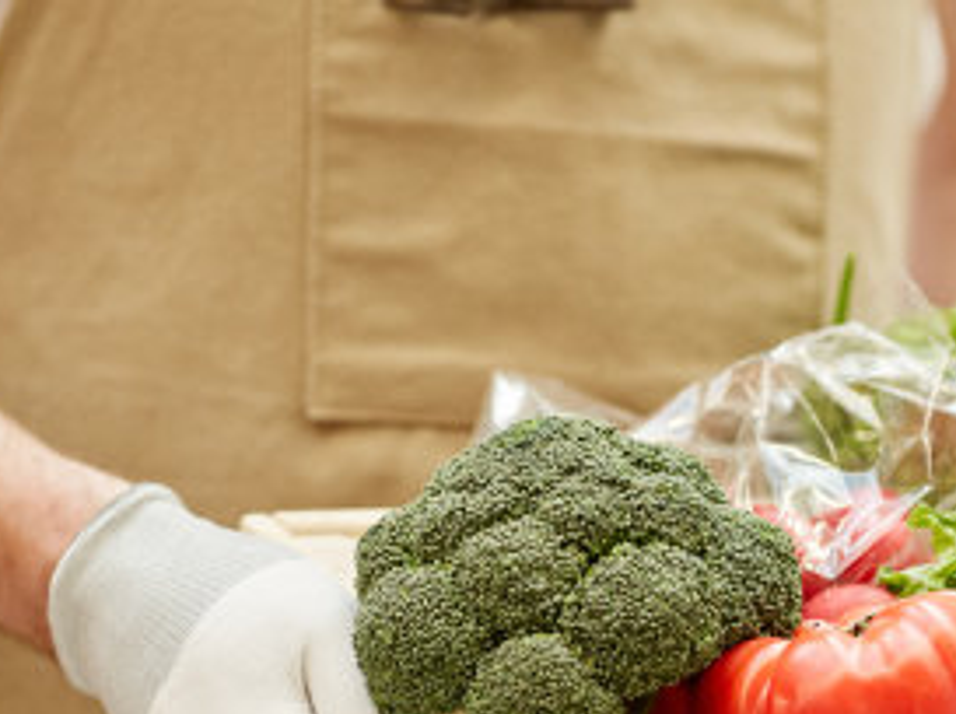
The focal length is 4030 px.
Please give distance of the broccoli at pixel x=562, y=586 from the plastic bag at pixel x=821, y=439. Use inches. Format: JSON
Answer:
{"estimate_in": 10.1}
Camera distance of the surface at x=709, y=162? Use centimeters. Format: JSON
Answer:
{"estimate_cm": 169.9}
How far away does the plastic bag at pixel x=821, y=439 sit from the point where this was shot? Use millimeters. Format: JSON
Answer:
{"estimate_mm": 1578}
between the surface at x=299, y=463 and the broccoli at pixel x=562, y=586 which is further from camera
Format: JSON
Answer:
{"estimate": "surface at x=299, y=463"}
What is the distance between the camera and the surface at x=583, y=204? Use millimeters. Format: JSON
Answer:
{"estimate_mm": 1678}
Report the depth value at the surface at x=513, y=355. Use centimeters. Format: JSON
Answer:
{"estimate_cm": 168.1}
